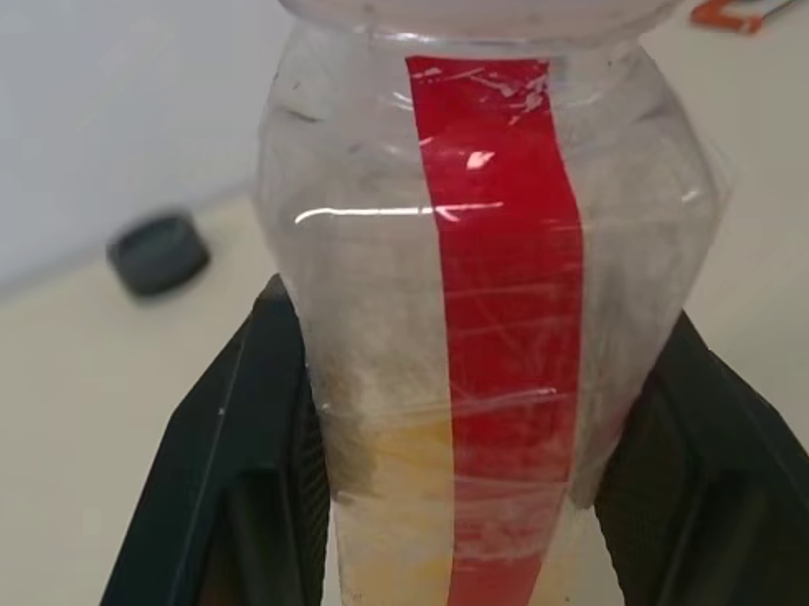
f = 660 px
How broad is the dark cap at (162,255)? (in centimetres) 5.8
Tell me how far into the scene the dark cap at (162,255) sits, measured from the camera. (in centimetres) 42.3
